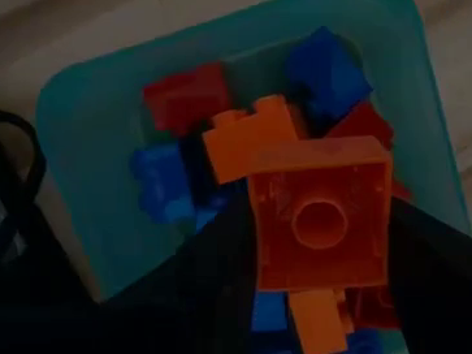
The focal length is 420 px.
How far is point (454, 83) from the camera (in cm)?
19.7
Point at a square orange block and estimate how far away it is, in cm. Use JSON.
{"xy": [321, 180], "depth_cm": 9.0}
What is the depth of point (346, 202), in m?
0.090
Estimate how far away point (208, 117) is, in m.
0.166
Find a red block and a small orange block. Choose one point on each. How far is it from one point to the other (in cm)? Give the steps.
Red block: at (189, 96), depth ≈ 16.5 cm
Small orange block: at (312, 303), depth ≈ 17.6 cm
Offset in the image plane ≈ 9.8 cm
Depth offset = 17.6 - 16.5 = 1.1 cm
Distance = √(offset in the image plane² + depth offset²) = √(9.8² + 1.1²) = 9.9 cm
